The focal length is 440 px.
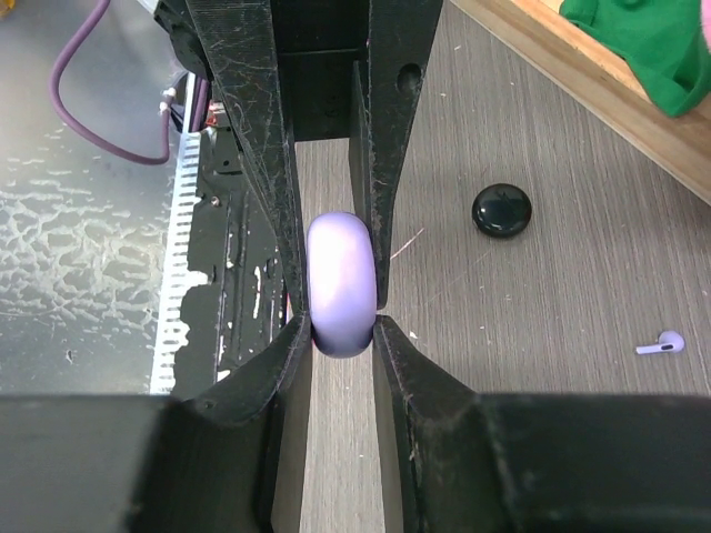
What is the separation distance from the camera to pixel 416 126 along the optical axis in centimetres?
42.5

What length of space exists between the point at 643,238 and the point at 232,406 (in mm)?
390

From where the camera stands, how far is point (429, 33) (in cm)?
12.1

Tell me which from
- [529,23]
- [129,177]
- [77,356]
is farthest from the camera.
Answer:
[129,177]

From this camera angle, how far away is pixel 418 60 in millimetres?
125

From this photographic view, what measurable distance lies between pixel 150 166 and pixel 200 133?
6.6cm

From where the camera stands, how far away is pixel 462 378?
0.357 m

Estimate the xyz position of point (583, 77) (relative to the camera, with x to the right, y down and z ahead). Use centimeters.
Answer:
(20.2, -16.8, 37.2)

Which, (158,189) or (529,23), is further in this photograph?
(158,189)

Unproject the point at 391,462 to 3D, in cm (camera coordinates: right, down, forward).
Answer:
(0.8, 3.7, 8.4)

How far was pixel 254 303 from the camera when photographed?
1.342 ft

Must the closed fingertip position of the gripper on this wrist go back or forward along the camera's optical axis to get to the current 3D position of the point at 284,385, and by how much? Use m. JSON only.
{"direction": "back", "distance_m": 0.062}

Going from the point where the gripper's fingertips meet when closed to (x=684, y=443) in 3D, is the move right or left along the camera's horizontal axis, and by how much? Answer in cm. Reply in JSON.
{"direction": "right", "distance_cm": 2.6}

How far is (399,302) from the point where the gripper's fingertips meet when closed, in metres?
0.239

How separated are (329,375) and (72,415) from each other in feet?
1.166

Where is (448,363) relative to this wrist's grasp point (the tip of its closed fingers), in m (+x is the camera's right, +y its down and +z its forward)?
(0.084, 0.059, 0.213)

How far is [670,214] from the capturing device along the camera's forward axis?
0.357m

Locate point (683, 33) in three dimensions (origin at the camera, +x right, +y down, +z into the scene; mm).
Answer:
(280, -199, 363)

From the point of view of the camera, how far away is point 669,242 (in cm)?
35.2

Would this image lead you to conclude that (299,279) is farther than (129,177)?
No

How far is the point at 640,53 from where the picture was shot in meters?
0.366

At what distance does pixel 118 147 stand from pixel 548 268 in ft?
1.535

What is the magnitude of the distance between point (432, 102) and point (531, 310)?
0.725ft

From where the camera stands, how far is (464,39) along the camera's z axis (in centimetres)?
43.9

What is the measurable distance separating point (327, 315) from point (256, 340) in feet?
0.947

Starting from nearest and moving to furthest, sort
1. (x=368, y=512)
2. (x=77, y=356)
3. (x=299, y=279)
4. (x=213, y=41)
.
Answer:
(x=213, y=41) → (x=299, y=279) → (x=368, y=512) → (x=77, y=356)

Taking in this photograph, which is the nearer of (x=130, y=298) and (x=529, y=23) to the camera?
(x=529, y=23)
